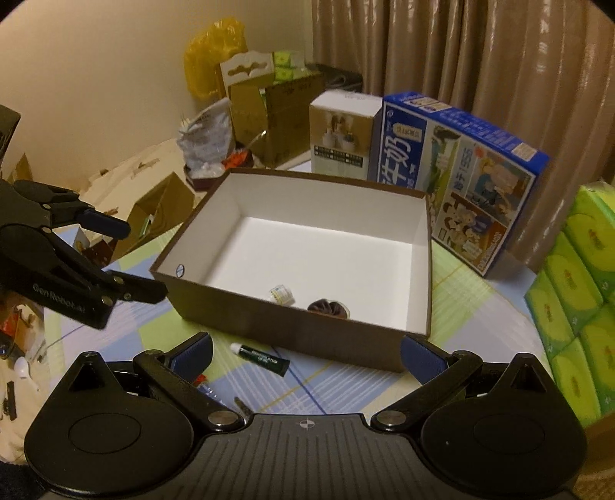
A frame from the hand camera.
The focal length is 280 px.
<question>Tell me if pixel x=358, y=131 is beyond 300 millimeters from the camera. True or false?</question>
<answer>true</answer>
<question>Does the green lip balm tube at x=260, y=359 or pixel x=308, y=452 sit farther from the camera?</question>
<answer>the green lip balm tube at x=260, y=359</answer>
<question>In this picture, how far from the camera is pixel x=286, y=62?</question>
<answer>about 1163 millimeters</answer>
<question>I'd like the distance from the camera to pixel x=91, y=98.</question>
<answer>about 1035 millimeters</answer>
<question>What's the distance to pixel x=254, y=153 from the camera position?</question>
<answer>about 1256 millimeters</answer>
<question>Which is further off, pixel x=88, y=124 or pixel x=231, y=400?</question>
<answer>pixel x=88, y=124</answer>
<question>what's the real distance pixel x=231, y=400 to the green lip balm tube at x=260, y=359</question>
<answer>about 70 millimeters</answer>
